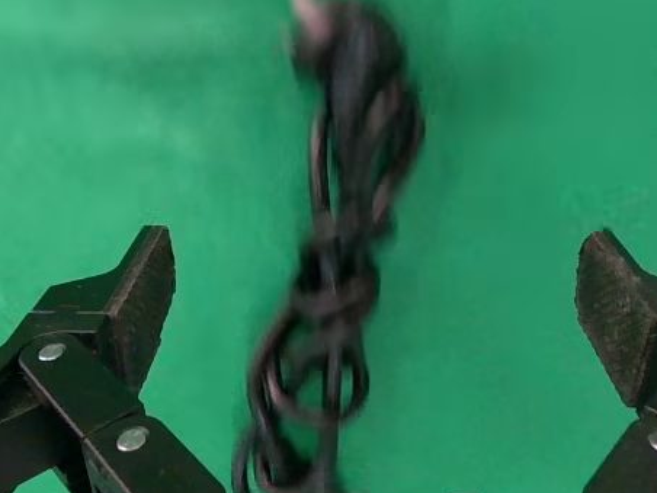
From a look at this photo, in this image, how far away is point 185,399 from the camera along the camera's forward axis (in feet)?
0.93

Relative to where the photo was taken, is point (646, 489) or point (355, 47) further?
point (355, 47)

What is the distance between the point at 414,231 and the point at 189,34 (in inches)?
4.70

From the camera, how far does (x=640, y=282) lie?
132 mm

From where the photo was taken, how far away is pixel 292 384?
26.8 cm

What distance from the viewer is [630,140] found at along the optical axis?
0.25 m

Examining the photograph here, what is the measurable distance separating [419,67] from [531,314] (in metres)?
0.12

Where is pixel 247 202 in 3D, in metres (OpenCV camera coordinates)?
(-0.033, -0.018, 0.260)

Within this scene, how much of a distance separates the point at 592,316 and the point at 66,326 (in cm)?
11.6

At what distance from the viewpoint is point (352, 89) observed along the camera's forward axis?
22.7 cm

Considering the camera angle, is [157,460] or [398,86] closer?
[157,460]

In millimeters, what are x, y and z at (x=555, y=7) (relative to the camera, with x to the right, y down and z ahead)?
(87, -91, 235)

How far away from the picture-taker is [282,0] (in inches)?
9.24

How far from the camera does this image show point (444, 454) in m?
0.29

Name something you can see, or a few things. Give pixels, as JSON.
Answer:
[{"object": "power cord", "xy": [345, 252]}]

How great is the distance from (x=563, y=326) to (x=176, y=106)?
0.615ft

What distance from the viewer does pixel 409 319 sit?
274 millimetres
